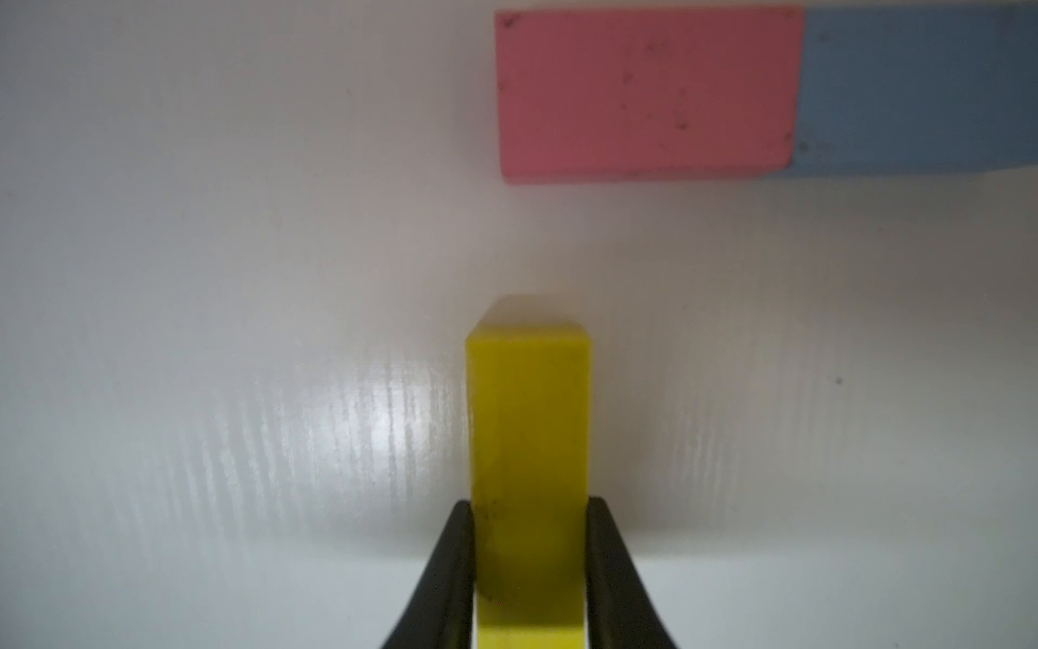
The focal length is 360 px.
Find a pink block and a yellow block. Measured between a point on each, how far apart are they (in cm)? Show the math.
Pink block: at (636, 93), depth ≈ 7.5 cm
Yellow block: at (527, 361), depth ≈ 7.8 cm
Gap across the image ≈ 5.6 cm
Depth gap = 7.8 − 7.5 = 0.3 cm
Total distance = √(gap across the image² + depth gap²) = √(5.6² + 0.3²) = 5.6 cm
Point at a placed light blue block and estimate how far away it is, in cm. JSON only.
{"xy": [917, 79], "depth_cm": 7.6}
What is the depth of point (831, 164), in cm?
7.9
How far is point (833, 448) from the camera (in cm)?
10.4
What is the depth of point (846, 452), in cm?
10.4
